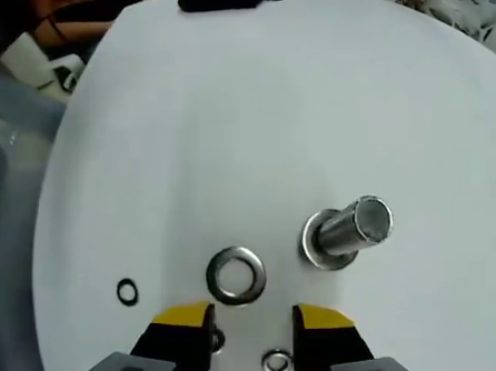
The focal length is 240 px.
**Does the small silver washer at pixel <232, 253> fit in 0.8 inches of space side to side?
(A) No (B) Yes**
A

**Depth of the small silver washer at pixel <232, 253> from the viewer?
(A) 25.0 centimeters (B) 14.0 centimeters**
B

